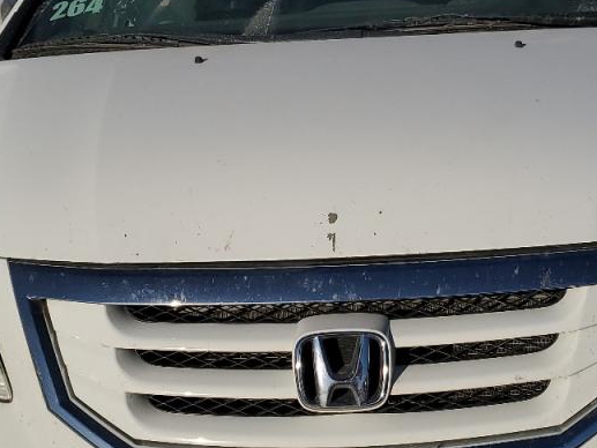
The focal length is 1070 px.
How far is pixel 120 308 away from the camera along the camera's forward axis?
1660 mm

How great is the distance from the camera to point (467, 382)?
5.05ft

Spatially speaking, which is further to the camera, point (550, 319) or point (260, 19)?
point (260, 19)

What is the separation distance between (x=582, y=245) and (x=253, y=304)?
1.61 ft

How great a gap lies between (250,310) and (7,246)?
416 mm

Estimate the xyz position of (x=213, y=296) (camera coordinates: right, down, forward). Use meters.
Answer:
(-0.12, 0.11, 1.60)

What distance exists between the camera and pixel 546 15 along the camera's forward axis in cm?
232

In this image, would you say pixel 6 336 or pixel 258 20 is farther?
pixel 258 20

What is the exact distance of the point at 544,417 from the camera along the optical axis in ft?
4.99

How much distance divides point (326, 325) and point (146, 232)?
332mm

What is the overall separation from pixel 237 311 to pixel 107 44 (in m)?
1.05

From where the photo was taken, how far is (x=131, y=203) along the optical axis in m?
1.73

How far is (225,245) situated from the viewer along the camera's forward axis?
64.1 inches

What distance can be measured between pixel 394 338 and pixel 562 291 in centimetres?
26

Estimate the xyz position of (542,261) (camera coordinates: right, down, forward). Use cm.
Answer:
(35, 5, 153)

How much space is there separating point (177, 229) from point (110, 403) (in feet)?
0.91

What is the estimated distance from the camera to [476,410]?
60.8 inches

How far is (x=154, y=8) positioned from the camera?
277 centimetres

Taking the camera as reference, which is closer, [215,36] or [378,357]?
[378,357]

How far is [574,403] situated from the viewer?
4.99 feet

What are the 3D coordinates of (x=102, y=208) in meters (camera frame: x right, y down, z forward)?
(-0.31, -0.02, 1.74)
